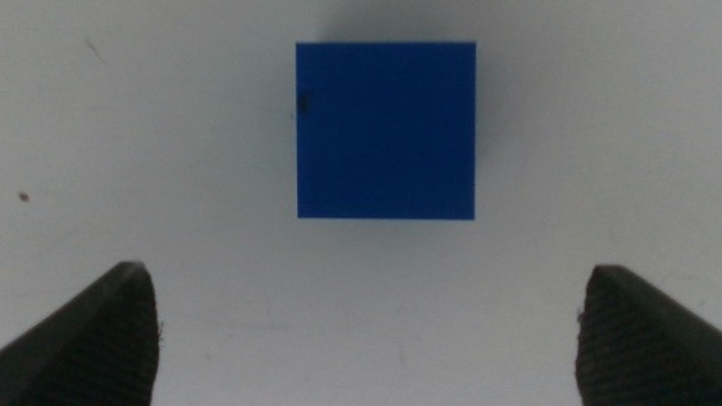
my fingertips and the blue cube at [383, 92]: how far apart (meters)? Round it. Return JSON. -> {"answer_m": 0.08}
